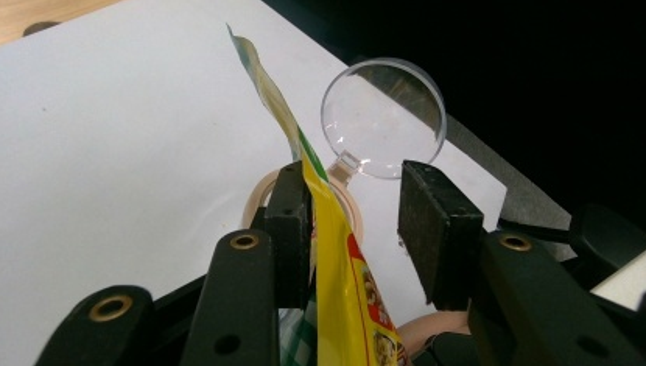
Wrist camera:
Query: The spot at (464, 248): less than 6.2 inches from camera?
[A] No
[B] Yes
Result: B
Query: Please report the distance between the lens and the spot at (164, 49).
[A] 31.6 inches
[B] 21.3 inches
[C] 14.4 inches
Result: C
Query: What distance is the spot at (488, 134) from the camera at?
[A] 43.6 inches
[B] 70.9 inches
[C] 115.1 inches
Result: A
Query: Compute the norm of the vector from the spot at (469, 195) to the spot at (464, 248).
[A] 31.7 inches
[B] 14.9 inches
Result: B
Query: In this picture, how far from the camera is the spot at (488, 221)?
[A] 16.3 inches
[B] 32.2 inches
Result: A
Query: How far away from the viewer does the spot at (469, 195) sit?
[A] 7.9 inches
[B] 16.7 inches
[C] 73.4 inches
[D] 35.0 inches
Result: B
